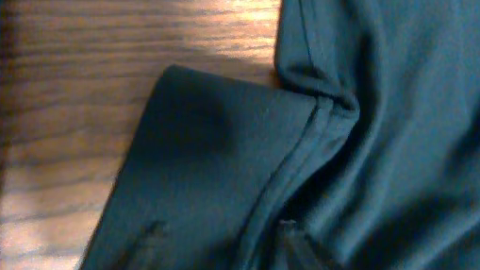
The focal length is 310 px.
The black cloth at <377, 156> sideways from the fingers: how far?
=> Laterally, the black cloth at <377, 156> lies away from the gripper tips by 8.0 cm to the right.
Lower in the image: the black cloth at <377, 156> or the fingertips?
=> The fingertips are lower in the image.
